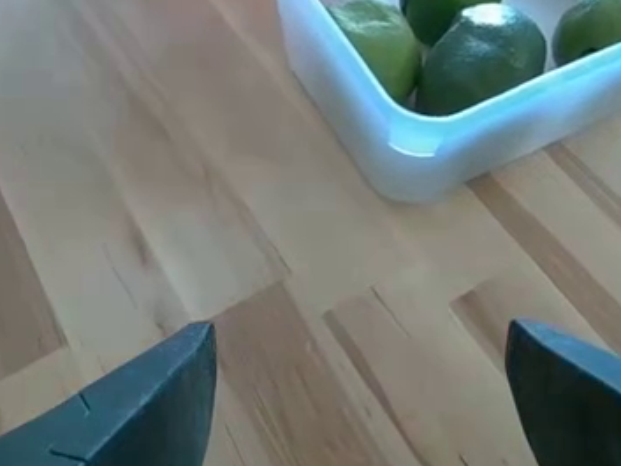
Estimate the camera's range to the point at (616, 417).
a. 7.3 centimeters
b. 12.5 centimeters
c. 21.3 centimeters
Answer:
a.
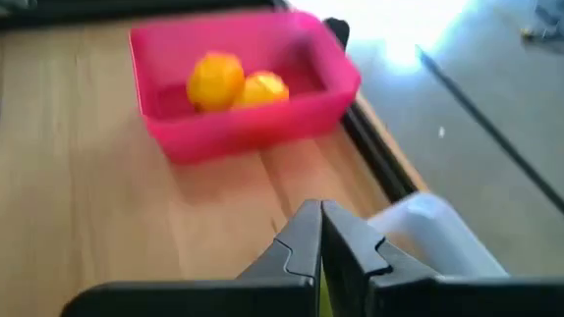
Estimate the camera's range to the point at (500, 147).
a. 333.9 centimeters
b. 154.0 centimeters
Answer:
b.
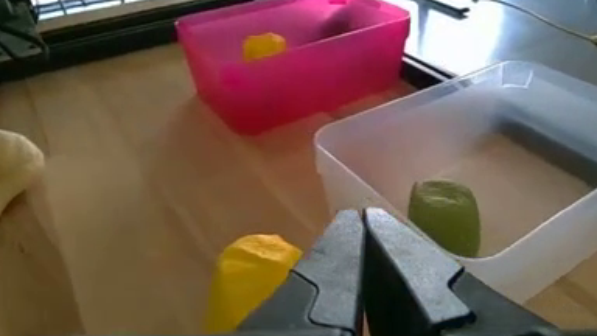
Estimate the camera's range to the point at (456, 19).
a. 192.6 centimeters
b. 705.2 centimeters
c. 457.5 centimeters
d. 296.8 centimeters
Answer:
d.
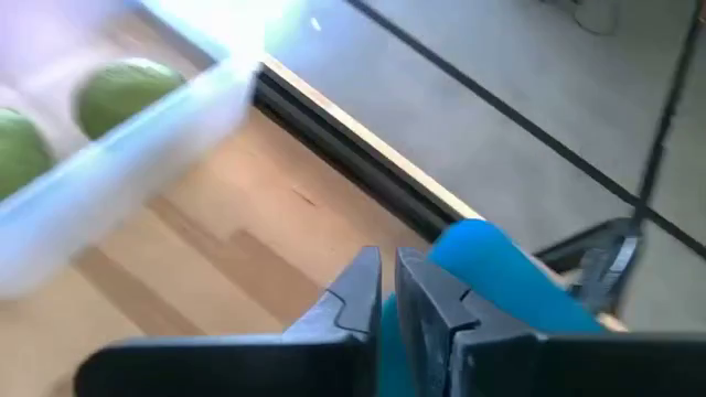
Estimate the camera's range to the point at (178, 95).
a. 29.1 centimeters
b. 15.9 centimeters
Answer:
b.
